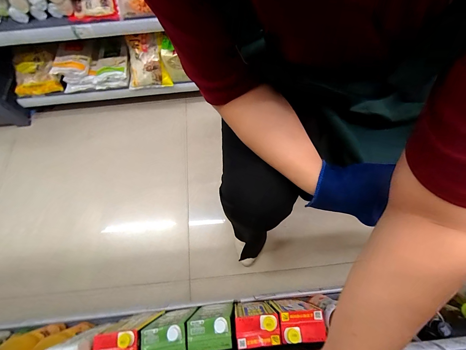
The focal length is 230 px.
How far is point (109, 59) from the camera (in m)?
0.944
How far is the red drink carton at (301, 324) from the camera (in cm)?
54.5
